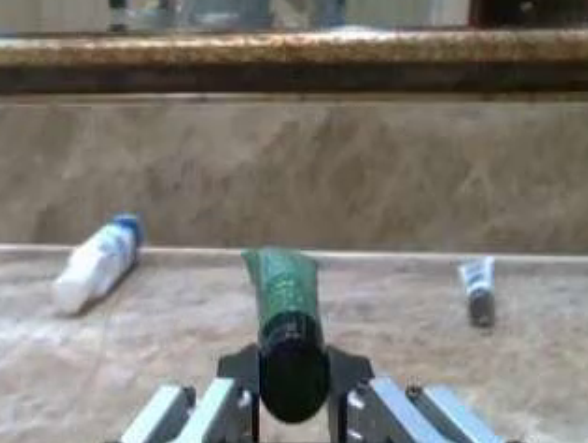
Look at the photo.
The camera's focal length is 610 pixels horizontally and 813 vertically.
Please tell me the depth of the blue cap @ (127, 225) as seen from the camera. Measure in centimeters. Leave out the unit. 61.5
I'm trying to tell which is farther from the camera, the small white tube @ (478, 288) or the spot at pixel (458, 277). spot at pixel (458, 277)
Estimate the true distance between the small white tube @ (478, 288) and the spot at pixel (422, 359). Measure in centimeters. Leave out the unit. 9.0
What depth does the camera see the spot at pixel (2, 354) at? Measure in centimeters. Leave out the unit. 46.1
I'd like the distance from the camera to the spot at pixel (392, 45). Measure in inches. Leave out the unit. 24.3
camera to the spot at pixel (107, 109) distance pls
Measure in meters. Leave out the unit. 0.657
